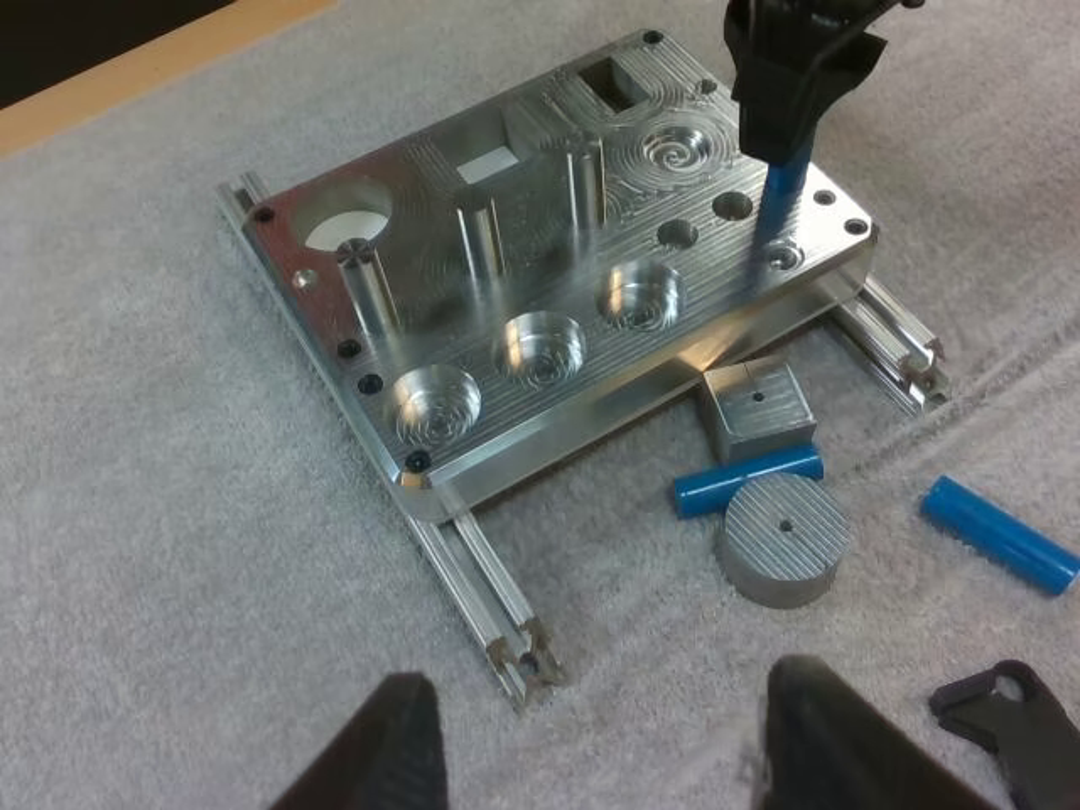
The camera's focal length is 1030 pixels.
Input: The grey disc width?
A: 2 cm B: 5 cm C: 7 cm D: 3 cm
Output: B
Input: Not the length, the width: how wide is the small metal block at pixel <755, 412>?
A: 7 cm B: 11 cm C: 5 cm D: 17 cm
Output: C
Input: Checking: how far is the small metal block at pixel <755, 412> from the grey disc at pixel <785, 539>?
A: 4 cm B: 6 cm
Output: B
